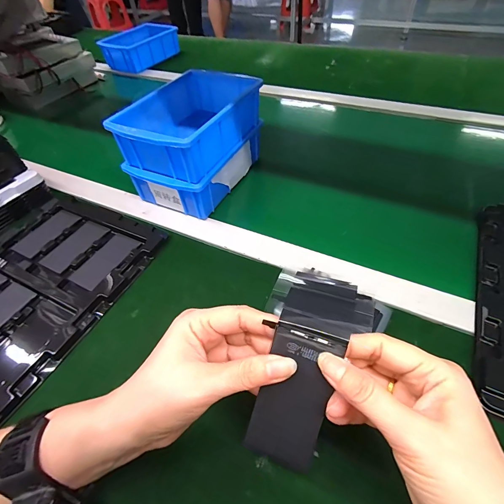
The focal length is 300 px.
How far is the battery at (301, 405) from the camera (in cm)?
19.6
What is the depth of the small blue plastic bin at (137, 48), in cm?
88.9
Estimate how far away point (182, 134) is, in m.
0.41
